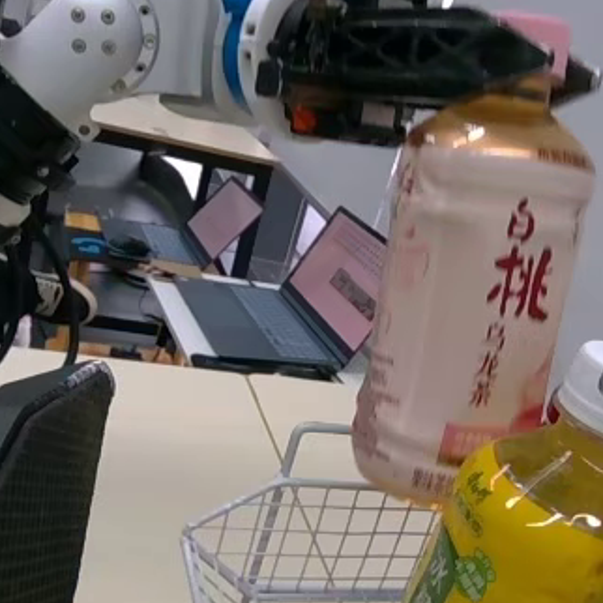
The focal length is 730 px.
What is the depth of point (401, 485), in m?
0.240
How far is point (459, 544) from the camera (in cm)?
19.3
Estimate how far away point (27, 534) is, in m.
0.072
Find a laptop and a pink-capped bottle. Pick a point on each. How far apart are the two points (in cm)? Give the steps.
Laptop: at (313, 323), depth ≈ 124.7 cm
Pink-capped bottle: at (493, 182), depth ≈ 20.9 cm
Offset in the image plane ≈ 6.3 cm
Depth offset = 124.7 − 20.9 = 103.8 cm
Distance = √(offset in the image plane² + depth offset²) = √(6.3² + 103.8²) = 104.0 cm
